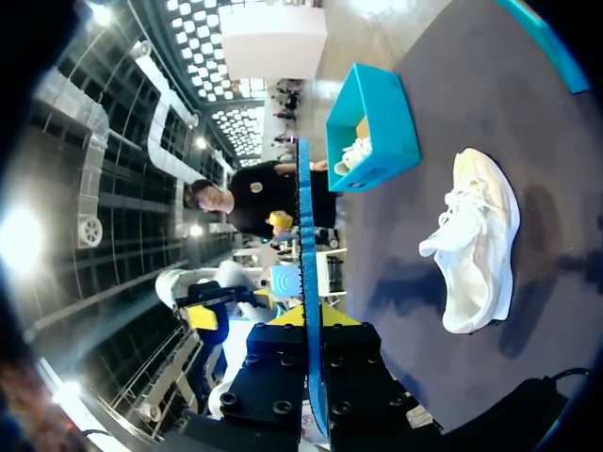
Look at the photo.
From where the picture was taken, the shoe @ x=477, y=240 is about 0.182 m away.
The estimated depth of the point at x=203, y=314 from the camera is 0.179 m.
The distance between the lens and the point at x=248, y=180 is 1.064 m.
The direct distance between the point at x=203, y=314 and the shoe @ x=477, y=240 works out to 0.329 m.
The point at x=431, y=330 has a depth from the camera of 0.368 m.
